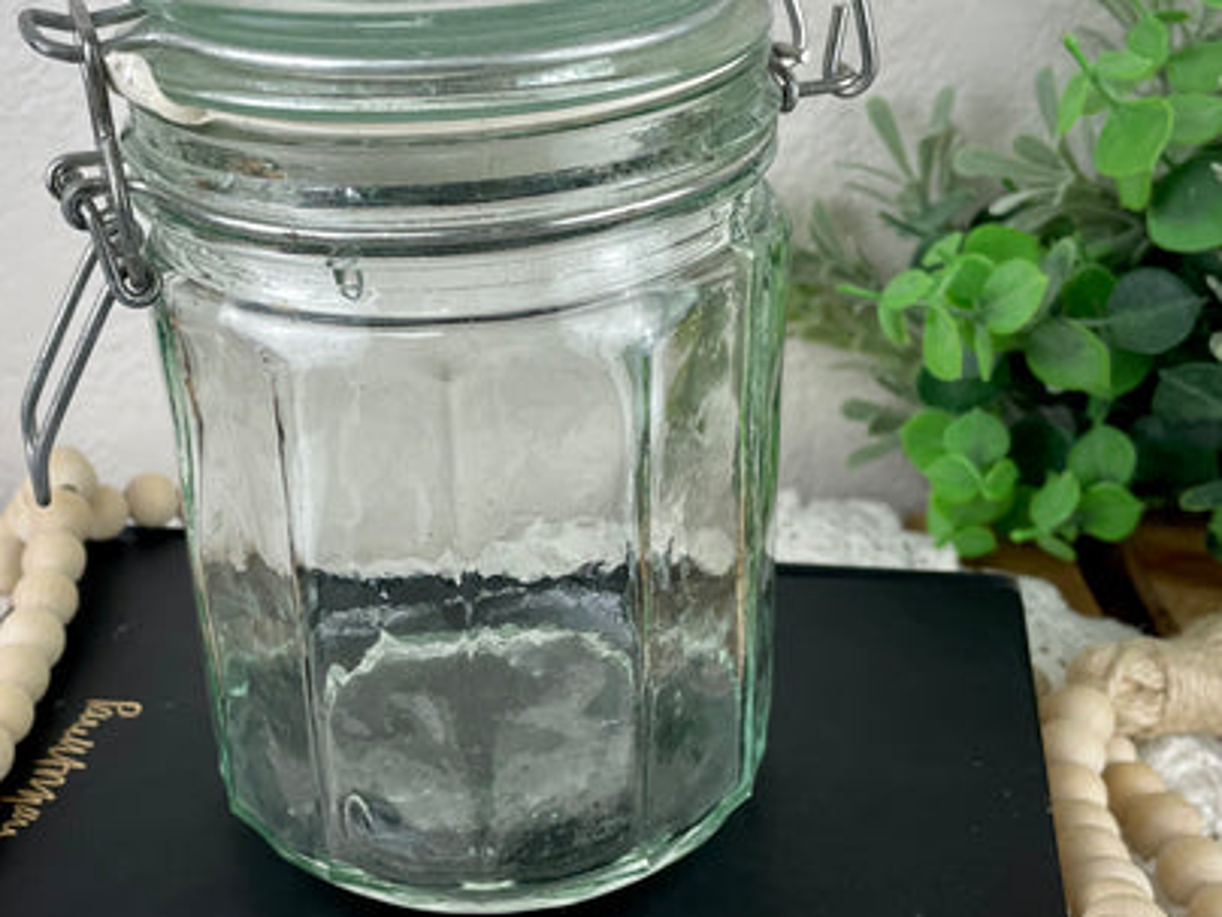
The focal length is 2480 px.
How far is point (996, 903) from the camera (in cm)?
39.8
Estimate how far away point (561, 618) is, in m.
0.435
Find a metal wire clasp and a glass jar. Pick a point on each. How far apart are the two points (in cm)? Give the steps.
Metal wire clasp: at (104, 228), depth ~ 38.4 cm
Glass jar: at (461, 370), depth ~ 38.8 cm
Gap across the image ~ 5.9 cm
Depth gap = 38.8 - 38.4 = 0.4 cm
Distance = sqrt(gap across the image**2 + depth gap**2) = sqrt(5.9**2 + 0.4**2) = 5.9 cm
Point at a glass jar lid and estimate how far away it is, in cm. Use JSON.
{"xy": [443, 10], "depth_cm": 33.8}
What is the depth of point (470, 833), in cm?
40.3
